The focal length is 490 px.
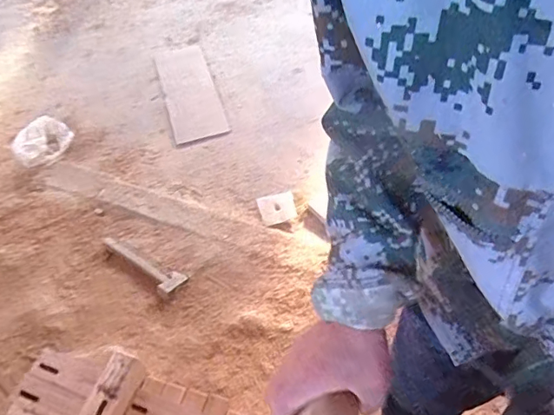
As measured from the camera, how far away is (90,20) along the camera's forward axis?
90.68 inches

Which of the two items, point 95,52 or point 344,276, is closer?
point 344,276

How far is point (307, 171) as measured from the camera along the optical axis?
1.839m

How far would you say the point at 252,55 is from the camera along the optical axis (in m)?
2.236

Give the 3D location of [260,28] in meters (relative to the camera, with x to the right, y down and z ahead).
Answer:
(-0.081, -0.854, 2.339)

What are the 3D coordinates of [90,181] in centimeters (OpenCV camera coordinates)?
(-68.7, -9.8, 180.9)

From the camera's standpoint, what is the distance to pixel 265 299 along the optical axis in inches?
59.83

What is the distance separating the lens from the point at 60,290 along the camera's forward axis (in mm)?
1546

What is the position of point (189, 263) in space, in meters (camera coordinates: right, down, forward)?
(-0.282, 0.181, 1.587)

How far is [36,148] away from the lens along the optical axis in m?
1.889

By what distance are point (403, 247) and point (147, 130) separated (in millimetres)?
1684

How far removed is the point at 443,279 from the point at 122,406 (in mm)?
551

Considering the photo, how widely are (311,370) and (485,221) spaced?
229 millimetres

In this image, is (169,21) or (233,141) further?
(169,21)

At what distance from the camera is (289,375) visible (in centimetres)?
46.3

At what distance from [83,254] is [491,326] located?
1.395m

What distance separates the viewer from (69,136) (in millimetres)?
1939

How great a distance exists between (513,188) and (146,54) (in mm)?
2210

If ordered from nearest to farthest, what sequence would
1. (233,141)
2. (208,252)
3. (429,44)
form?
(429,44), (208,252), (233,141)

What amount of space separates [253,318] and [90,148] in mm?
958

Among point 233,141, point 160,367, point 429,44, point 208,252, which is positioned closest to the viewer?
point 429,44

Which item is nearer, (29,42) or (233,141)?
(233,141)

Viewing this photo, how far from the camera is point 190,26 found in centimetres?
234.2
